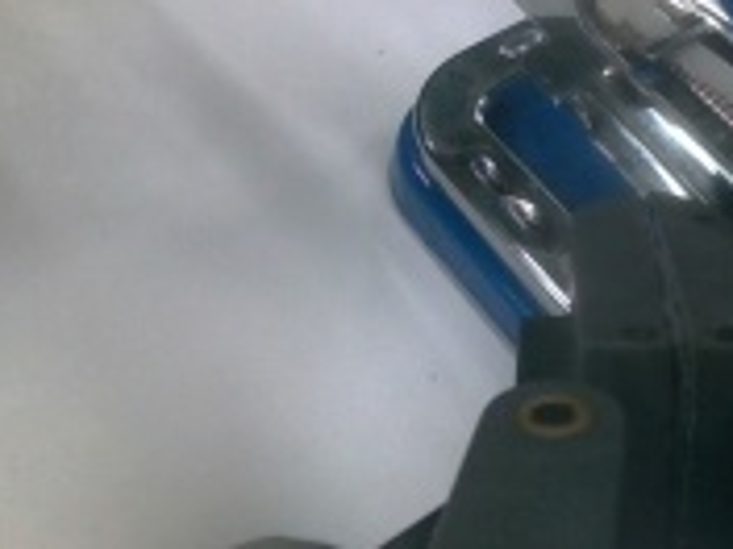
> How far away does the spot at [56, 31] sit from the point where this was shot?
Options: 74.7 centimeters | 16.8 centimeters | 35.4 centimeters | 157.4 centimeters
16.8 centimeters
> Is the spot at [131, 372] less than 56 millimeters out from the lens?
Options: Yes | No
No
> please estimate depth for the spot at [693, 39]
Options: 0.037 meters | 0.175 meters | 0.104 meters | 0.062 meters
0.104 meters
